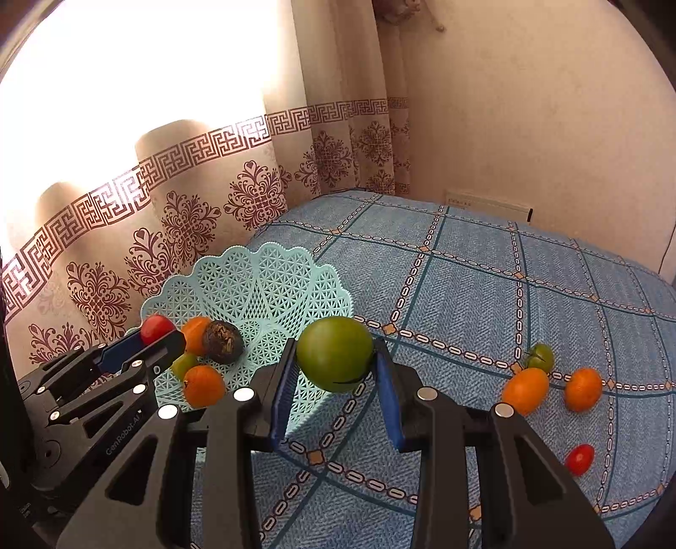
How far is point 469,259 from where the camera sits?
292mm

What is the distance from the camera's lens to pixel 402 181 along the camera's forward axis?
1.071 meters

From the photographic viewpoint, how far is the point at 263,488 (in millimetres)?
134

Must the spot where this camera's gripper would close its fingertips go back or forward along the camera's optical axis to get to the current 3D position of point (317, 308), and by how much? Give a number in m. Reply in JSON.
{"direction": "forward", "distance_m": 0.102}

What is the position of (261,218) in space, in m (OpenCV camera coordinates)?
(-0.130, -0.105, 0.437)

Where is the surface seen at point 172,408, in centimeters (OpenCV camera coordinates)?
(-5.1, 4.0, 6.2)

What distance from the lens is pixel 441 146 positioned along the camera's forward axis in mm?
939

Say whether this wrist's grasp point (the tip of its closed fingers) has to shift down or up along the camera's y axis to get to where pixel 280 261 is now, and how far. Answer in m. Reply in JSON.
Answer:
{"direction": "up", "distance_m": 0.054}

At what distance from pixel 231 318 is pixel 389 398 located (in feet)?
0.734

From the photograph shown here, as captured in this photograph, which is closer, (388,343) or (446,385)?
(446,385)

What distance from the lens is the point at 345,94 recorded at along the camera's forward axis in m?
0.508

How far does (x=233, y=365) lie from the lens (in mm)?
218

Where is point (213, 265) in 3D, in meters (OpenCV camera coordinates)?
(-0.133, -0.014, 0.265)

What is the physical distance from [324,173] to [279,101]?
23.8 cm

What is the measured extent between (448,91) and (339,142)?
642mm

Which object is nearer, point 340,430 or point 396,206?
point 340,430

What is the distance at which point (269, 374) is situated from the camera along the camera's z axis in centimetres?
9.1

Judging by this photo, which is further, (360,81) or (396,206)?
(360,81)

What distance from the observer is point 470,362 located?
19.5 centimetres

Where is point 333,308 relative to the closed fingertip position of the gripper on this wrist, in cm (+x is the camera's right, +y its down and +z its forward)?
(-0.3, -1.3, 8.4)

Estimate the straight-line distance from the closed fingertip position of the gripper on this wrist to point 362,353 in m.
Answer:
0.029

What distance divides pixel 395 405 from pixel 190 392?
0.171m

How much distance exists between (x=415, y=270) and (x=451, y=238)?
9.4 centimetres

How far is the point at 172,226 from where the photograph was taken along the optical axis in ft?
1.161

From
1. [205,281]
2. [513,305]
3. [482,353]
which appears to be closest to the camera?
[482,353]

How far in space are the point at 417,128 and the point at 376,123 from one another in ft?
1.310

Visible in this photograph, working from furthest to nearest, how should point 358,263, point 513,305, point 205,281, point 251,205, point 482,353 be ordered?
point 251,205 → point 358,263 → point 205,281 → point 513,305 → point 482,353
